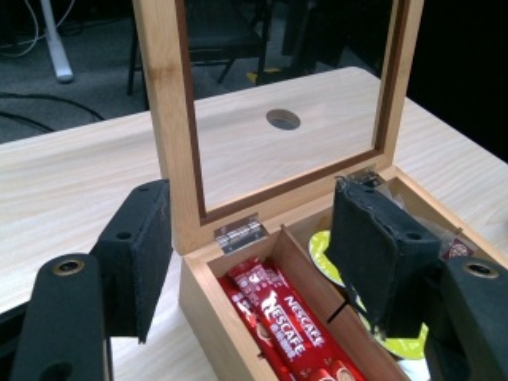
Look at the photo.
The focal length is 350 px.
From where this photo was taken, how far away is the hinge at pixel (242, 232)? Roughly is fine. Roughly 10 inches
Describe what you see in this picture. An open wooden box with a clear-windowed lid sits on a light wood table, holding red Nescafe sachets and yellow-green round items in its compartments, with two dark gripper fingers in front of it.
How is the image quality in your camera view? The picture is slightly soft and grainy, but the main objects are clear enough to make out.
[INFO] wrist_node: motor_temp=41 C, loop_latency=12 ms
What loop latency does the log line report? 12 ms
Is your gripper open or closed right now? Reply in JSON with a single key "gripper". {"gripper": "open"}
